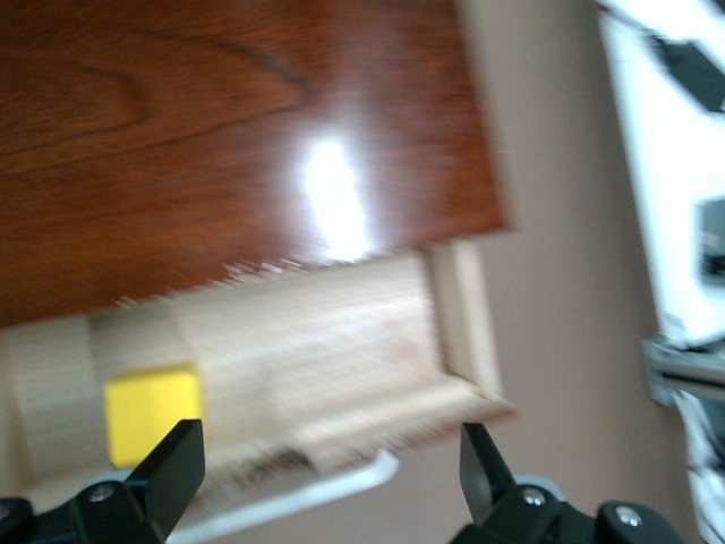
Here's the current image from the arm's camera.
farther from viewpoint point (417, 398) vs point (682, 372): Point (682, 372)
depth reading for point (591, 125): 55.8 cm
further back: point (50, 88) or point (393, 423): Point (393, 423)
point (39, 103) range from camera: 21.2 cm
